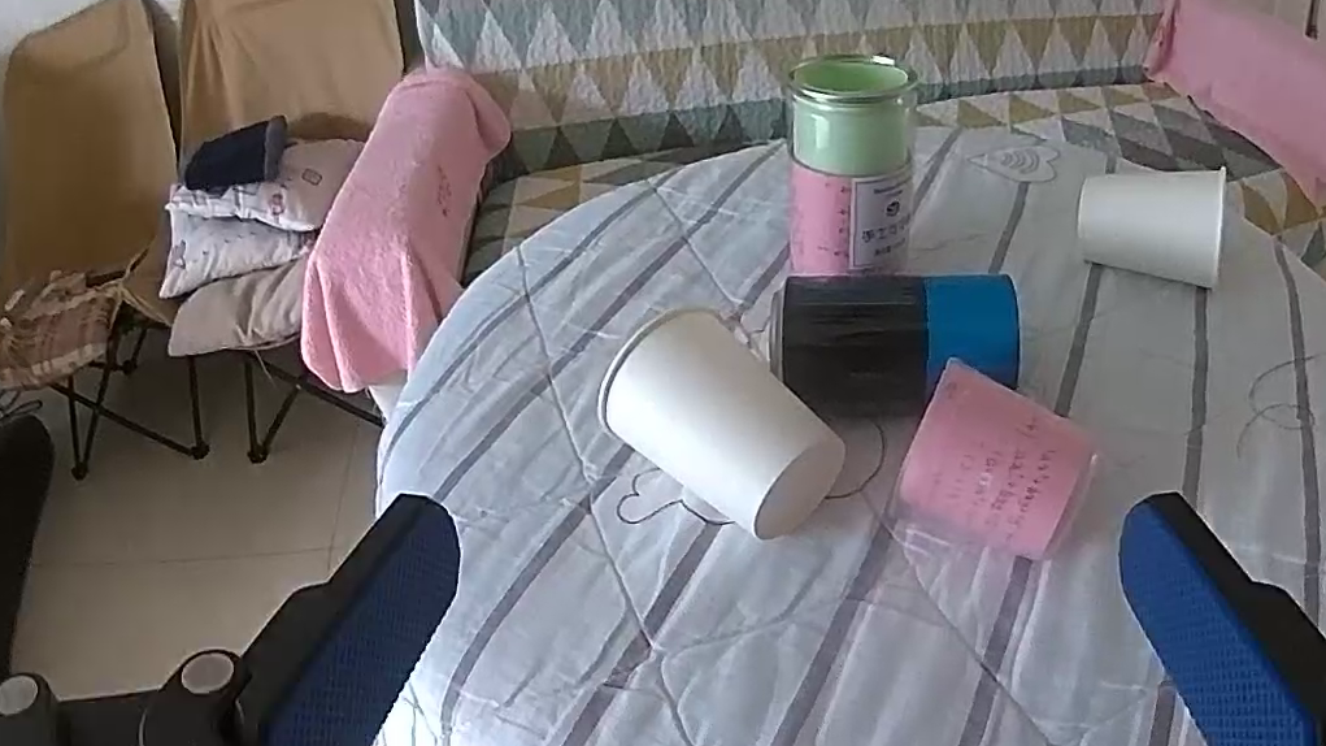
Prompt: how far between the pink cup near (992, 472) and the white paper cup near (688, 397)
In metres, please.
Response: 0.121 metres

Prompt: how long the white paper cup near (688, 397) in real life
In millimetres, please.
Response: 102 millimetres

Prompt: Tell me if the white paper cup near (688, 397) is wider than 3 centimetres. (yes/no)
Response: Yes

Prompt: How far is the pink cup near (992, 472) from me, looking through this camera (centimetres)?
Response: 27.9 centimetres

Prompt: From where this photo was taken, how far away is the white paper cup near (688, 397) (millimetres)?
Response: 313 millimetres

